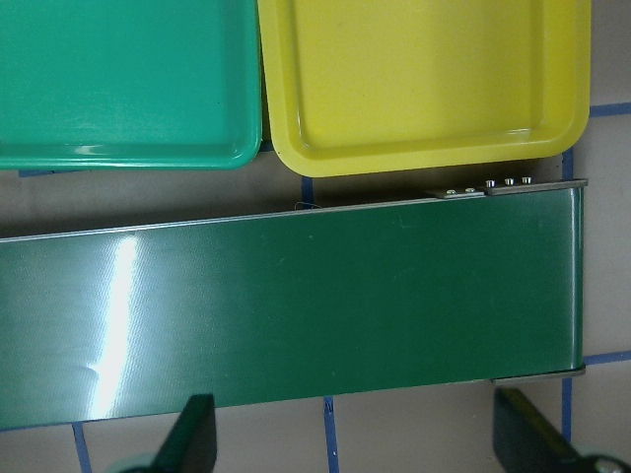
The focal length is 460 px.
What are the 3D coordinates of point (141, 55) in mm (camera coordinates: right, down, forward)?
(-147, -151, 382)

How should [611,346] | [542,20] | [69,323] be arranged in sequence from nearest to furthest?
[69,323] → [542,20] → [611,346]

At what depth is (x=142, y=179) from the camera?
404 mm

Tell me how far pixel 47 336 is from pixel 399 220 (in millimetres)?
288

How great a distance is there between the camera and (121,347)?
362 millimetres

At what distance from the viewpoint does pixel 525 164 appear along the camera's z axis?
1.357 ft

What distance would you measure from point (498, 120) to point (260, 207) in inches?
8.80

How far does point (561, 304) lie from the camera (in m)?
0.37

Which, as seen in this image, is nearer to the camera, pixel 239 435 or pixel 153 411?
pixel 153 411

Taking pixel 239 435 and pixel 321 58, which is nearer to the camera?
pixel 321 58

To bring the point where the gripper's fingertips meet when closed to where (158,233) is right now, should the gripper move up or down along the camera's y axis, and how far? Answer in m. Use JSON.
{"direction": "up", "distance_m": 0.060}

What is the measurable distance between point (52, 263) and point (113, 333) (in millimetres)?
70

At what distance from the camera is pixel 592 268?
17.22 inches

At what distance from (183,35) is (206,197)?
0.444 feet

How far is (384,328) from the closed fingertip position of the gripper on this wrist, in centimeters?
21.0

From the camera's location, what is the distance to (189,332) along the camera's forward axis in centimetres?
36.2

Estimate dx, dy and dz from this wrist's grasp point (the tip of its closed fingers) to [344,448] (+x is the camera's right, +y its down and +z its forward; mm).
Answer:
(15, 156, 301)

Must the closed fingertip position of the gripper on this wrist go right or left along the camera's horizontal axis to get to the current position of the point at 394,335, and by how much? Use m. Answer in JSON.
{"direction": "right", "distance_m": 0.050}

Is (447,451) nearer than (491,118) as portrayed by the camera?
No

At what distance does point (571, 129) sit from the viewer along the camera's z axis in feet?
1.25

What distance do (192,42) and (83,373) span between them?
284 mm

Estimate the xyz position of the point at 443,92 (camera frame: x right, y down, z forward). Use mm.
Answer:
(109, -125, 397)

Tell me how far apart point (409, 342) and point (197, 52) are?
11.65 inches

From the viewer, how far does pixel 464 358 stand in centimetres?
37.2

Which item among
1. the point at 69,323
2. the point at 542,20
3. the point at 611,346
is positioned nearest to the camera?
the point at 69,323

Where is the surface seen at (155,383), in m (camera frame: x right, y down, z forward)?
(-0.130, 0.118, 0.368)

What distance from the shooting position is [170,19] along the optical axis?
0.38m
